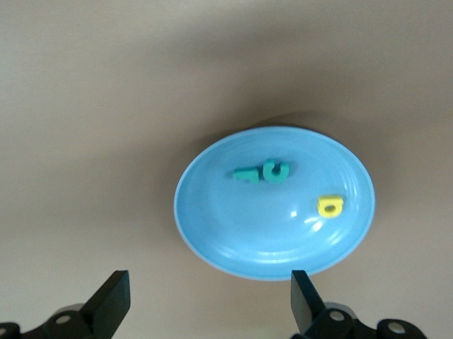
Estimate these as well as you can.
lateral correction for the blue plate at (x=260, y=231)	Right.
